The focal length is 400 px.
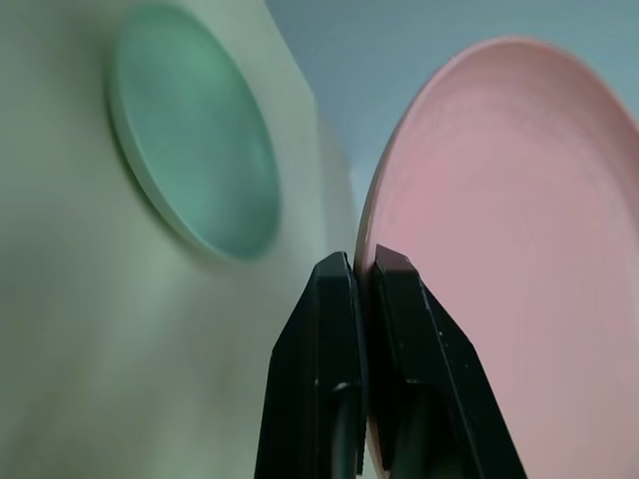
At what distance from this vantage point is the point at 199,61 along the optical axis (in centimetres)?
31.5

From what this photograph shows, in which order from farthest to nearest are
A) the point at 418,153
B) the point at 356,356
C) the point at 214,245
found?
the point at 214,245
the point at 418,153
the point at 356,356

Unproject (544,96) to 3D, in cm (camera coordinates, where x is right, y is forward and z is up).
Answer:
(9.3, 15.7, 5.8)

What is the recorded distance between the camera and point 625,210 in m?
0.184

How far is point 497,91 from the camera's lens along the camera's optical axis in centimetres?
14.5

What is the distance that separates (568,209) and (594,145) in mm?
32

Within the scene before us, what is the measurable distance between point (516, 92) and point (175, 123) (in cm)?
22.7

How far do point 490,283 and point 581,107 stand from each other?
0.091m

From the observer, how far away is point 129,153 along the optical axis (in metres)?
0.212

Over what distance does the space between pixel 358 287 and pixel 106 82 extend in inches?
8.72

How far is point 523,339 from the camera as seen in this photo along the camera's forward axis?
0.480 feet

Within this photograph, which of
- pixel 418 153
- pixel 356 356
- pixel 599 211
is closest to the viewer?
pixel 356 356

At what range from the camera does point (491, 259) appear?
0.475 feet

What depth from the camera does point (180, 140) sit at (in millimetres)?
285

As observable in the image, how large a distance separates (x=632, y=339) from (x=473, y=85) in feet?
0.454

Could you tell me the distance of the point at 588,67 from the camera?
158 millimetres

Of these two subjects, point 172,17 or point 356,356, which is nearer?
point 356,356

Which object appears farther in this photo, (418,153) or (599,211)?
(599,211)

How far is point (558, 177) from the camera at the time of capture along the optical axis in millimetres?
169

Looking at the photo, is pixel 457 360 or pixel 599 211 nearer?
pixel 457 360

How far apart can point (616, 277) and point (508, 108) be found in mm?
99

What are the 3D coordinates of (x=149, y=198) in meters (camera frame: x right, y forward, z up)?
(-0.094, 0.224, 0.024)

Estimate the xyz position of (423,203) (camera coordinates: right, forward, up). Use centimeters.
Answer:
(3.6, 12.9, 1.2)
